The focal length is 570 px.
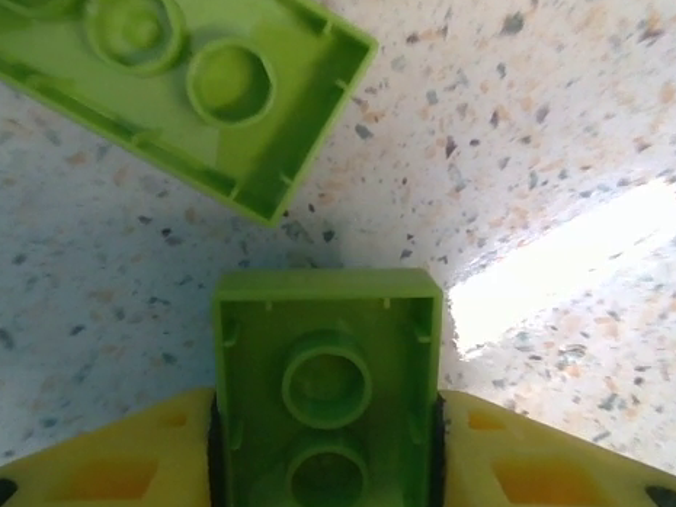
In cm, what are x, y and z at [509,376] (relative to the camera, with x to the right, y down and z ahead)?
(3.3, 2.4, 11.1)

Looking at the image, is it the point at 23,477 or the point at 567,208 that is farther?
the point at 567,208

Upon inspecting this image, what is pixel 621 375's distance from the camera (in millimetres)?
114

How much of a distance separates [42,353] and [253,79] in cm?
6.3

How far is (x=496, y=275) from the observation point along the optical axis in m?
0.105

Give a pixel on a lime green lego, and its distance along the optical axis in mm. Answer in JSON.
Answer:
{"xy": [327, 333], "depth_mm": 83}

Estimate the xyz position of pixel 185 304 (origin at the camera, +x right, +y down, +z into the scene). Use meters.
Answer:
(-0.027, 0.009, 0.101)

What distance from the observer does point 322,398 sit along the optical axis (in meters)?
0.086

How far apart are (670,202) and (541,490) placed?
62mm

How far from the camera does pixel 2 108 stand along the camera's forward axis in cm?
8.9

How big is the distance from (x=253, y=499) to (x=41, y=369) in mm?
46

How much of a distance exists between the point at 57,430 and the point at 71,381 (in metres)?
0.011

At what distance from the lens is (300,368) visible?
84 millimetres

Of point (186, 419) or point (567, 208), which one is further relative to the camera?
point (567, 208)

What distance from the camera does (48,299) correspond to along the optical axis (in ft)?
0.324

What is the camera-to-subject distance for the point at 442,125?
0.097 meters

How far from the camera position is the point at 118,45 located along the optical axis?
79 mm

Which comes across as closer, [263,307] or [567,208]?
[263,307]
